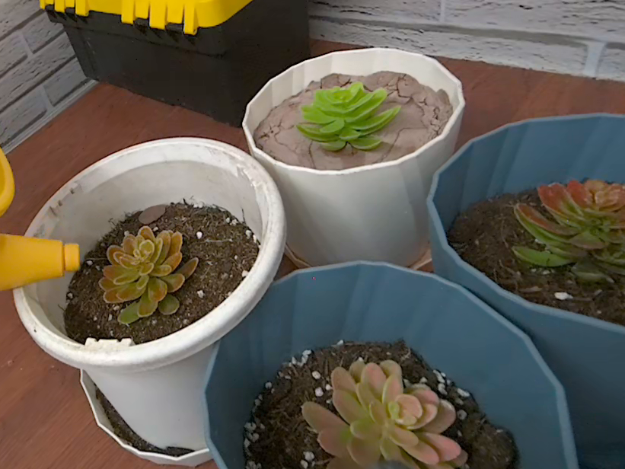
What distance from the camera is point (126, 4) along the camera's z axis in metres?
0.558

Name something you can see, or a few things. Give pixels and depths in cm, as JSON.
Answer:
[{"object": "spout", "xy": [23, 262], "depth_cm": 24.4}, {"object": "reddish-green succulent", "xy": [145, 272], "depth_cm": 30.8}]

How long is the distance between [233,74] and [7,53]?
402 millimetres

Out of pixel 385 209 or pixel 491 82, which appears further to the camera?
pixel 491 82

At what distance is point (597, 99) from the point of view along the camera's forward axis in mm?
577

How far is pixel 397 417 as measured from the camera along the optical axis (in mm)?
256

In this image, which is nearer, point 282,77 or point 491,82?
point 282,77

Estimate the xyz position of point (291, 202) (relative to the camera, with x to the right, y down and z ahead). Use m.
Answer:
(-0.017, -0.021, 0.378)

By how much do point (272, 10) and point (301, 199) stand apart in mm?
295

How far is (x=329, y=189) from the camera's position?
14.04 inches

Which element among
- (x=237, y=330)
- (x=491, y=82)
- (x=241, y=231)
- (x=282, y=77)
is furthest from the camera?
(x=491, y=82)

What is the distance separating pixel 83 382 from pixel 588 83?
1.743 feet

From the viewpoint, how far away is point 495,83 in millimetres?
621

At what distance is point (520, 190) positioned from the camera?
0.366m

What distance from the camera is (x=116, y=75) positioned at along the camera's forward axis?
0.702 meters

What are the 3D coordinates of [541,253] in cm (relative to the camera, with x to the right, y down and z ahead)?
(10.7, 0.8, 32.2)

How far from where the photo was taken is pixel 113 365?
9.70 inches

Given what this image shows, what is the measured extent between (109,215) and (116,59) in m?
0.400
